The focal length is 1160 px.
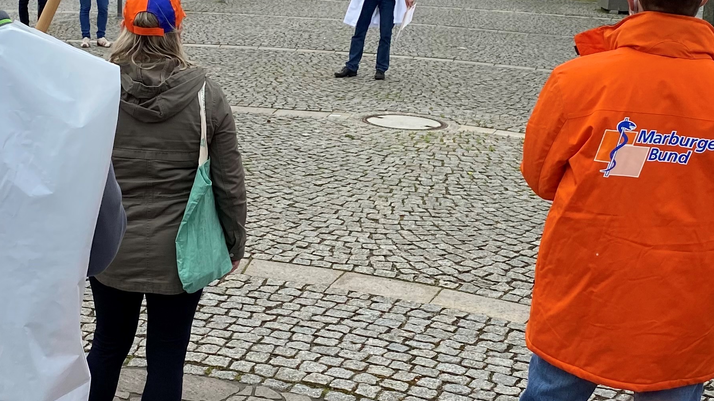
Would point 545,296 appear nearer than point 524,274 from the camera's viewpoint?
Yes

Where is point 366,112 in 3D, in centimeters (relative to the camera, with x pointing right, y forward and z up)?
(8, 1060, 81)

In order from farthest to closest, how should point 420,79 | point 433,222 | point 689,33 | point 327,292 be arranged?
point 420,79 > point 433,222 > point 327,292 > point 689,33

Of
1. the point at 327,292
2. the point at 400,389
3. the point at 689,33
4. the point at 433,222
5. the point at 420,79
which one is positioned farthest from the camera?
the point at 420,79

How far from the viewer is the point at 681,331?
2987 mm

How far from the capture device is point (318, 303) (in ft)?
18.2

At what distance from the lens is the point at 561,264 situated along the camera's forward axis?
10.1ft

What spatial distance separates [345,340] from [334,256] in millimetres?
1226

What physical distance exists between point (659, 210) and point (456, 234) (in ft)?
13.0

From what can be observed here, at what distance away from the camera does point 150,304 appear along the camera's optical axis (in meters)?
3.39

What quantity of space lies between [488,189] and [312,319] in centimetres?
300

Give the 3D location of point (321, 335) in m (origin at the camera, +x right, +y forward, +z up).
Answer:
(-0.16, 5.14, -0.59)

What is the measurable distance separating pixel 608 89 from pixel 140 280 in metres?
1.37

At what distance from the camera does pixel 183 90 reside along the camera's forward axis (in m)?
3.29

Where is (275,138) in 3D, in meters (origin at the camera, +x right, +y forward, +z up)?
(-0.65, 9.22, 0.49)

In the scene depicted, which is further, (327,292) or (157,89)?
(327,292)

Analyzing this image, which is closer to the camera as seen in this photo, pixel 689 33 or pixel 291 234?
pixel 689 33

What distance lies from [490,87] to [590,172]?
9714 mm

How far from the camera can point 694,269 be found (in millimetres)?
2969

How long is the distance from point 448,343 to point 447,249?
146 centimetres

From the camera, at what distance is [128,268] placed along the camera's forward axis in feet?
10.7

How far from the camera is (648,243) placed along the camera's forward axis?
9.69 feet

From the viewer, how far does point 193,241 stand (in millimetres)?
3279
